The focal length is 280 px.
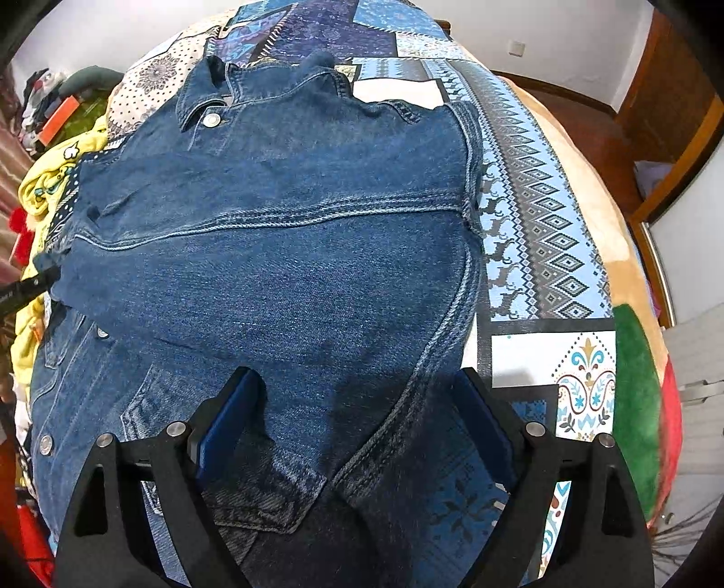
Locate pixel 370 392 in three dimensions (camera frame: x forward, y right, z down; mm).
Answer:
(109, 7, 38)

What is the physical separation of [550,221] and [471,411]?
0.13 metres

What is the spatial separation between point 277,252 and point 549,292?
146 millimetres

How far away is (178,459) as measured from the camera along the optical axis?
5.6 cm

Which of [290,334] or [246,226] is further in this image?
[246,226]

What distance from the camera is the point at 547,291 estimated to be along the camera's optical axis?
0.415ft

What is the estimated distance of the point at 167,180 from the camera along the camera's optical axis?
0.593 ft

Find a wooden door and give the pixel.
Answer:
[669,91]

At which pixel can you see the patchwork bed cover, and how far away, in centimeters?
(534,217), 14.4 centimeters

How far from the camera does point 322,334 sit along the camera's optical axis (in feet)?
0.38

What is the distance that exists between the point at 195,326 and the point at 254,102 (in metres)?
0.21

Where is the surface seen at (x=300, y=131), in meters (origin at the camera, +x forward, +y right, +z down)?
(0.198, -0.043, -0.139)

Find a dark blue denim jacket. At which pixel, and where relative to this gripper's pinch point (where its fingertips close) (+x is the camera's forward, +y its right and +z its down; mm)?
(289,253), offset (2, -31, -58)

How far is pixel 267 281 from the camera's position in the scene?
12.6 cm

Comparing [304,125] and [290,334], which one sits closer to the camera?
[290,334]

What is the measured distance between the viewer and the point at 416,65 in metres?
0.27

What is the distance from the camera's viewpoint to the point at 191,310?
0.12 metres

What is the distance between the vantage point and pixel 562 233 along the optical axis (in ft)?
0.44

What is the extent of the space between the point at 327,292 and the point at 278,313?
0.079 ft

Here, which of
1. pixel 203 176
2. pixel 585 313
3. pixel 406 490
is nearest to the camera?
pixel 406 490
